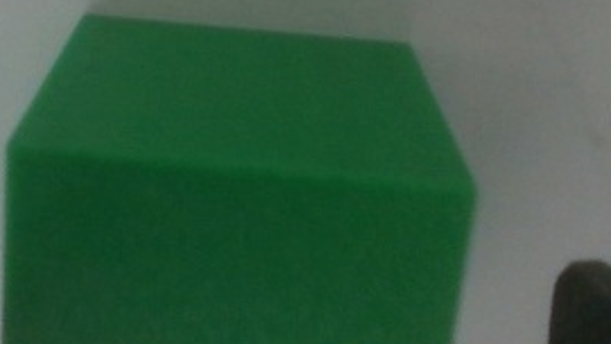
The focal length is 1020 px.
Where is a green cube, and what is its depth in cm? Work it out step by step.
Location: (241, 186)
Edges: (7, 258), (460, 268)
Size in the image = sqrt((460 - 7)**2 + (268 - 258)**2) = 453 px
True size ~ 5.0 cm
Depth = focal length * true size / size in the image = 1020 * 5.0 / 453 = 11.3 cm
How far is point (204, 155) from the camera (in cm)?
10.9
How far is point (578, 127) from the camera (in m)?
0.157
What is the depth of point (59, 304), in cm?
11.2
